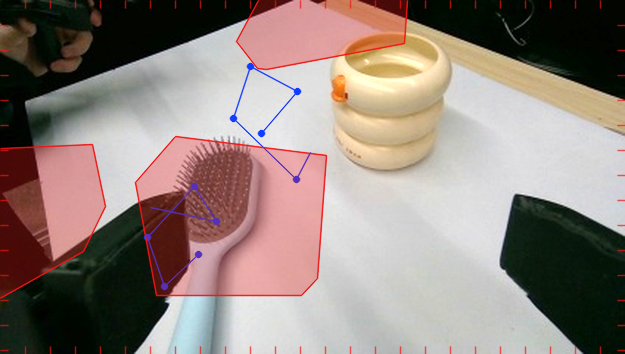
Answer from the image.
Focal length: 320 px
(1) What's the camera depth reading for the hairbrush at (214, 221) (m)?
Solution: About 0.267 metres.
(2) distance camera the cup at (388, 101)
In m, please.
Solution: About 0.251 metres.
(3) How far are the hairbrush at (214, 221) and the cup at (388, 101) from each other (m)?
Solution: About 0.172 metres.
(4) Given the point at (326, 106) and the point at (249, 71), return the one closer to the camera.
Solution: The point at (326, 106).
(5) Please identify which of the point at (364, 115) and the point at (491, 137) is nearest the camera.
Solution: The point at (364, 115).
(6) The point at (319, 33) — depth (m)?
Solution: About 0.523 metres.
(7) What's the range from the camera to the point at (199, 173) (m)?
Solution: About 0.302 metres.
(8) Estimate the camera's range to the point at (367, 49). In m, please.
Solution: About 0.307 metres.
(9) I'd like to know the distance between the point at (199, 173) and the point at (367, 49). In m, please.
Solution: About 0.199 metres.
